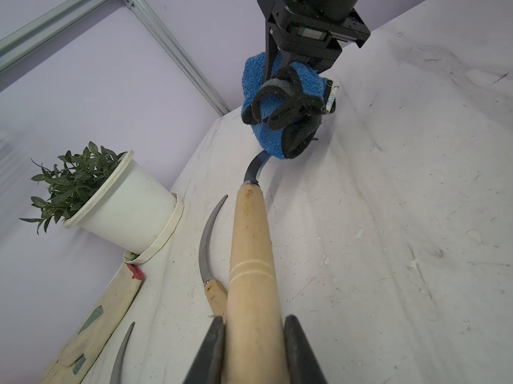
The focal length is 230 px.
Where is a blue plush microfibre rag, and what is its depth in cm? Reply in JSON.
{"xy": [284, 109], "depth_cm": 20.9}
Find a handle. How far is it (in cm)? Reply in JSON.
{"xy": [254, 378], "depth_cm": 6.6}
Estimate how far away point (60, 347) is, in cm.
46.3
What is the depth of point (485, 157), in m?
0.172
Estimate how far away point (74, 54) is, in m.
0.515
